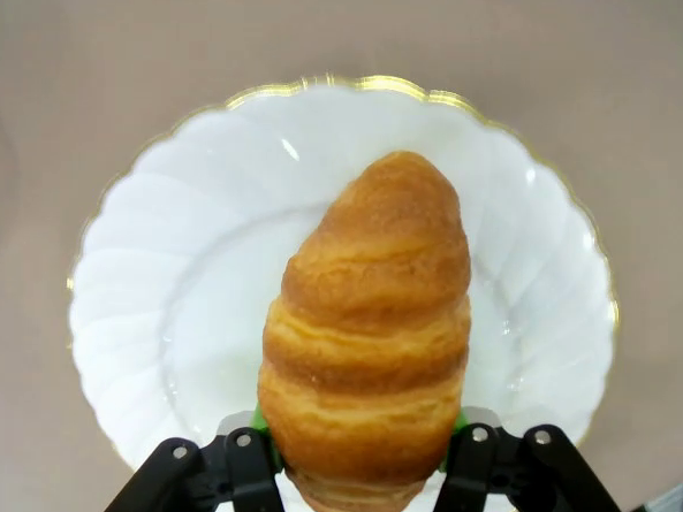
How far is the croissant at (371, 331) from where the picture was taken? Measure in inches.
3.8 inches
Looking at this photo, what's the depth of the spot at (187, 253)? Measure in inches.
5.3 inches
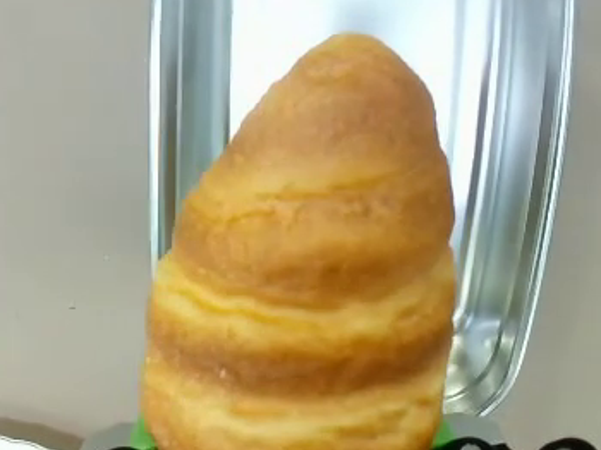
How far is the croissant at (304, 322) from where the picture was taken? Measure in inches.
3.7 inches
Looking at this photo, what's the depth of the spot at (129, 18)? Measure in inches.
8.9 inches
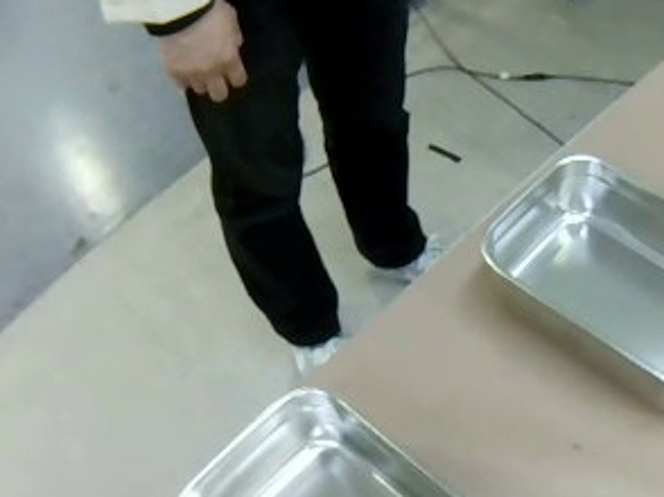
How far is the spot at (100, 96) from where the picture was taken? Measure in inches.
89.8 inches
Looking at this photo, what's the depth of the spot at (430, 335)? Measure in inches.
22.1 inches
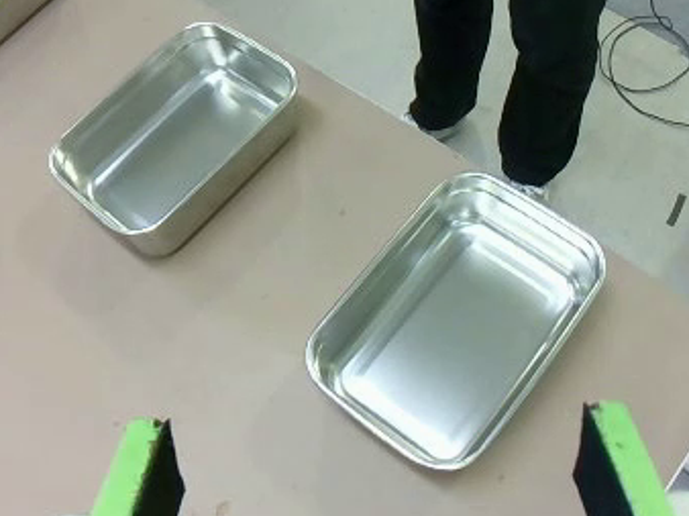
How far is the spot at (33, 449) from where the picture was taken? Measure in inches.
19.3 inches
Looking at this photo, what's the depth of the spot at (575, 417)? Measure in inches.
18.4 inches
